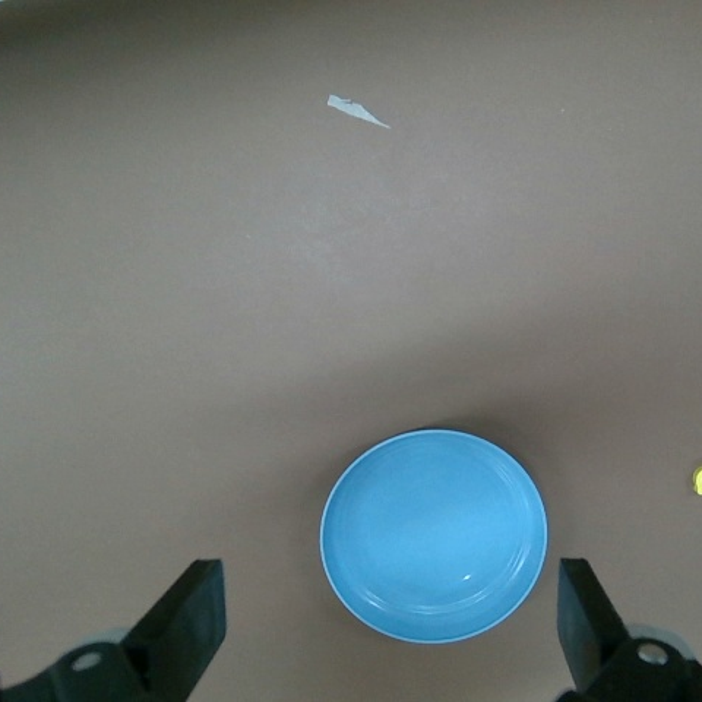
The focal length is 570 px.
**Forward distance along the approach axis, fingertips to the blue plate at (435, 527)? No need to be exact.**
0.34 m.

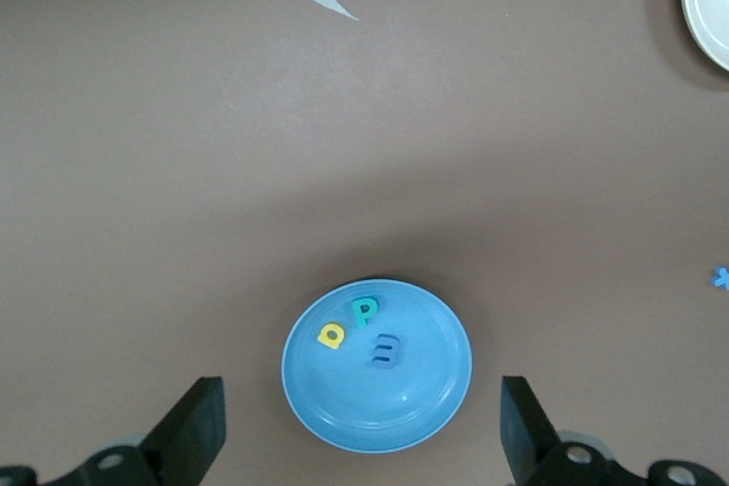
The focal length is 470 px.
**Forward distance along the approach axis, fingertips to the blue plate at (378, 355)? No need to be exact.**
0.33 m.

